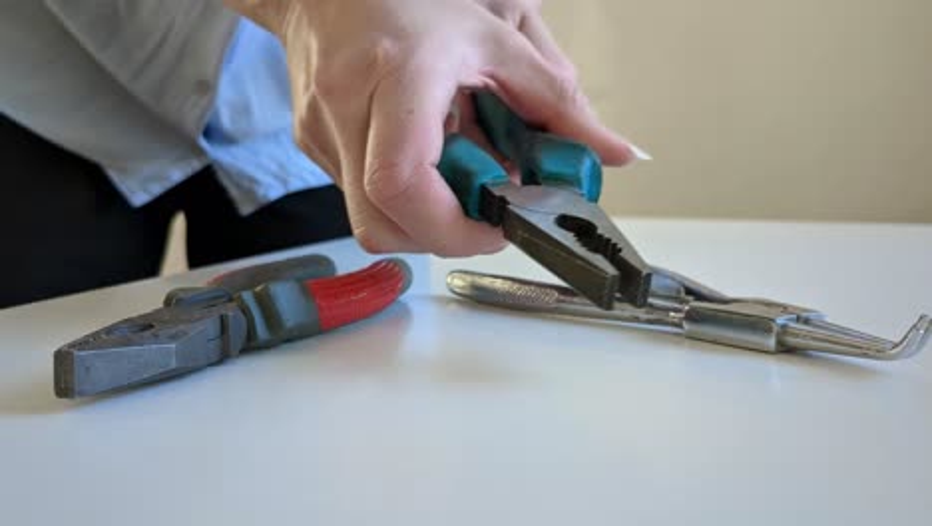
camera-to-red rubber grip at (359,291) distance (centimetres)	60.6
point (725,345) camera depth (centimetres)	57.0
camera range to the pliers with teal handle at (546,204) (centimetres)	54.6
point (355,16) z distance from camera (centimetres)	56.1
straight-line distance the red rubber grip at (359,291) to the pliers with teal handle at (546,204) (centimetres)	9.5
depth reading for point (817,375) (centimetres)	53.9
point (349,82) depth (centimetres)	55.7
